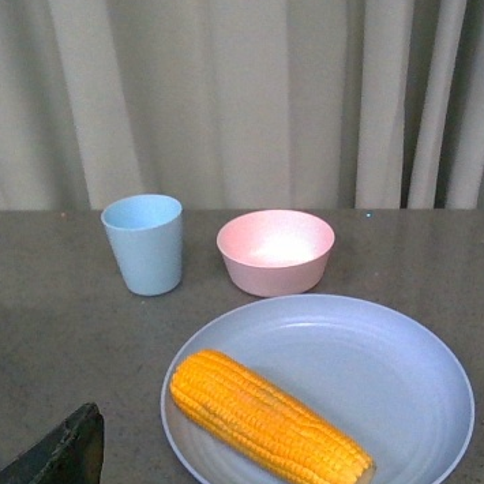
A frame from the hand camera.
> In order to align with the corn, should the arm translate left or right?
Left.
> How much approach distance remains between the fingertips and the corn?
191 millimeters.
